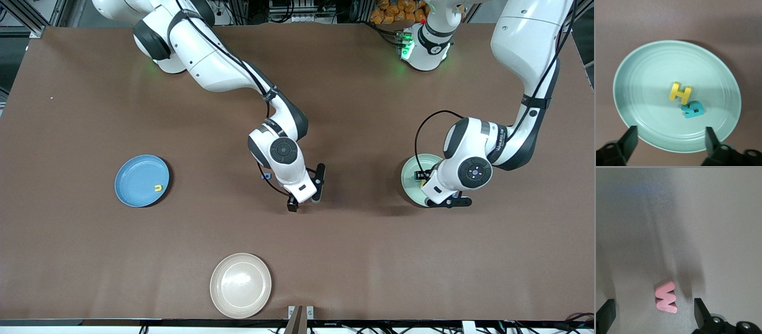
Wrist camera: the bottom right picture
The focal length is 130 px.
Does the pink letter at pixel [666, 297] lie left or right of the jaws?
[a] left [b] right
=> b
